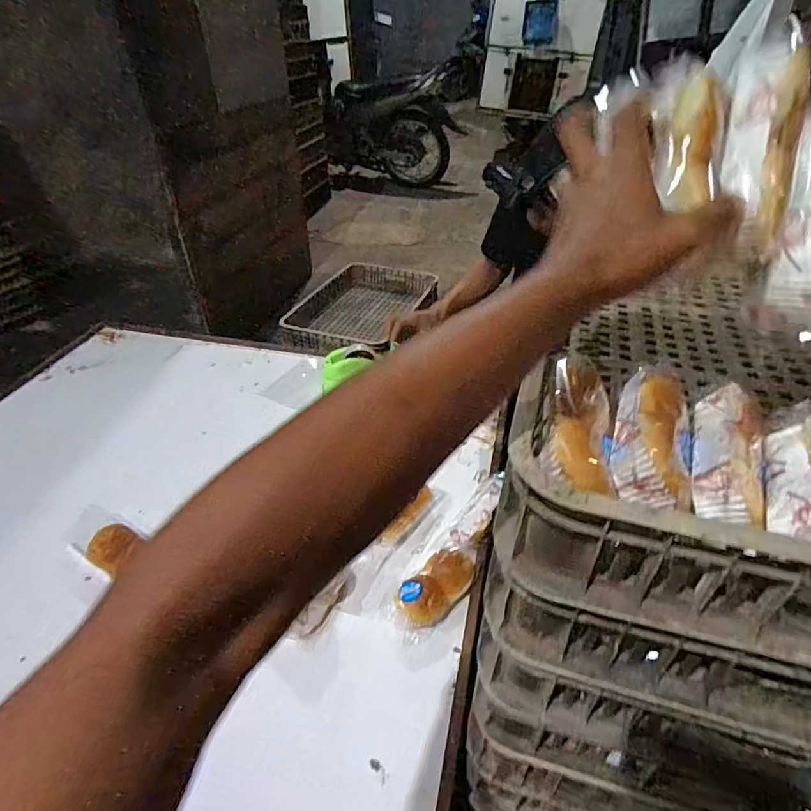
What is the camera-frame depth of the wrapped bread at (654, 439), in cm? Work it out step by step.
Edges: (647, 366), (649, 506)
Physical size across the line of sight ≈ 10.1 cm
Size in pixels = √((649 - 647)² + (506 - 366)²) = 140 px
Focal length ≈ 500 px
Depth = focal length × physical size / size in pixels = 500 × 10.1 / 140 = 36.1 cm
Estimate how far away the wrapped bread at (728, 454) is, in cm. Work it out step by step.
Edges: (729, 382), (729, 522)
Physical size across the line of sight ≈ 9.8 cm
Size in pixels = 522 - 382 = 140 px
Depth = focal length × physical size / size in pixels = 500 × 9.8 / 140 = 35.0 cm
